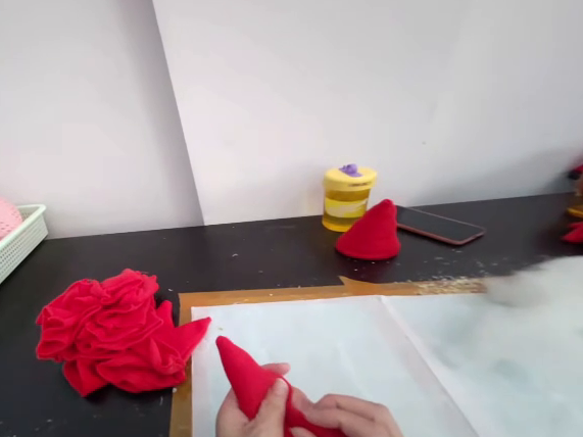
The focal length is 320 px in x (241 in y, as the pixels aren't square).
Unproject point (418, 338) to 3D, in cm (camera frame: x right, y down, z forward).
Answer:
(14.0, 19.0, 45.3)

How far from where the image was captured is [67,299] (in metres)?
0.34

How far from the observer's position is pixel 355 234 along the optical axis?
0.59 metres

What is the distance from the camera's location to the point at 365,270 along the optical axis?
1.910 ft

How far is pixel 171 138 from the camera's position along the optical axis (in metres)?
0.57

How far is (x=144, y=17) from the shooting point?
1.462 ft

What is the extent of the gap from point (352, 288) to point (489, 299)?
0.15 metres

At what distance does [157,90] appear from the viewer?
20.40 inches

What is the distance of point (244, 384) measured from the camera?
262mm

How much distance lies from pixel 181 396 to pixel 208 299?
18.1 centimetres

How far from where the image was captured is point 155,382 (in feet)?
1.06

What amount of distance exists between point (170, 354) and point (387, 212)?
40.3cm

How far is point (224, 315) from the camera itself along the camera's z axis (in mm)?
454

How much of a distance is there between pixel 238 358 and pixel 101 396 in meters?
0.21

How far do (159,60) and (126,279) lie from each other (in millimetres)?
458

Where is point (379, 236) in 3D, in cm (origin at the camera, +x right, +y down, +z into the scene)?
(12.6, 3.8, 58.3)

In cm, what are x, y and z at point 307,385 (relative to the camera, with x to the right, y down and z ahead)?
(1.7, 24.7, 37.6)
